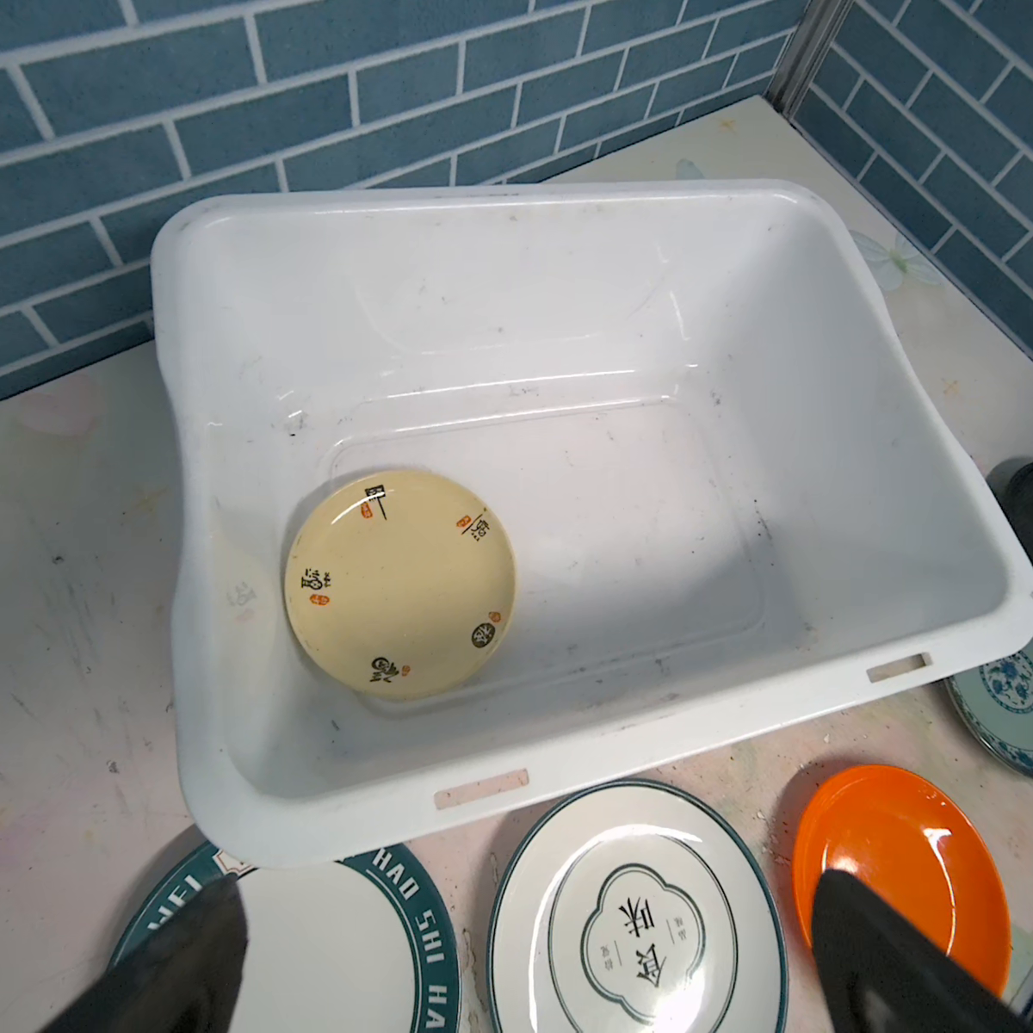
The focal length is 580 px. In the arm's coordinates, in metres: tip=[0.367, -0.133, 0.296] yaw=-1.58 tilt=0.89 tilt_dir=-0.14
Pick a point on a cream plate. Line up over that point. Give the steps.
Cream plate: pixel (401, 553)
Where the gripper would land: (442, 857)
Gap right in the picture ≈ -0.038 m
Gap up in the picture ≈ 0.178 m
Picture right, in the arm's axes = (cos(yaw), sin(yaw)) = (cos(-1.58), sin(-1.58)) = (-0.009, -1.000)
Picture up, in the arm's axes = (-sin(yaw), cos(yaw)) = (1.000, -0.009)
Move = gap right × picture right + gap up × picture up = -0.038 × (-0.009, -1.000) + 0.178 × (1.000, -0.009) = (0.178, 0.036) m
Goal = tip + move = (0.367, -0.133) + (0.178, 0.036) = (0.545, -0.097) m
Distance to move = √(0.178² + 0.036²) = 0.182 m
Lined up to begin with (within 0.02 m)? 0.182 ≥ 0.02, so no
